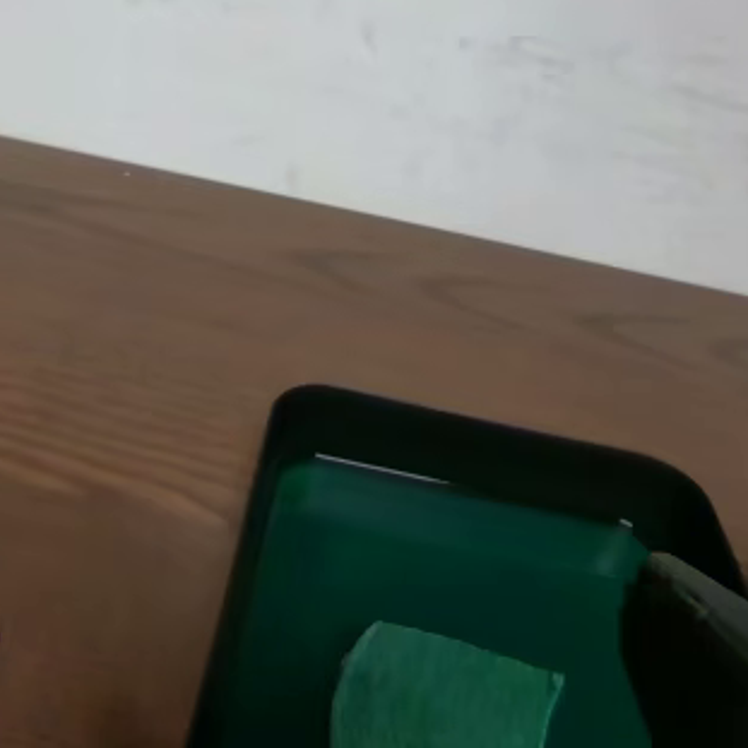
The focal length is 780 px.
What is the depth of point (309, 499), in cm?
33.6
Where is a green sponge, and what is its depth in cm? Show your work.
Position in the image: (431, 691)
Opposite edges: (337, 685), (561, 685)
Size in pixels = 561 - 337 = 224 px
Actual size ≈ 7.1 cm
Distance = focal length * actual size / size in pixels = 780 * 7.1 / 224 = 24.7 cm
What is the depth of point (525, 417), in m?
0.420
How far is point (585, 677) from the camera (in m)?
0.283
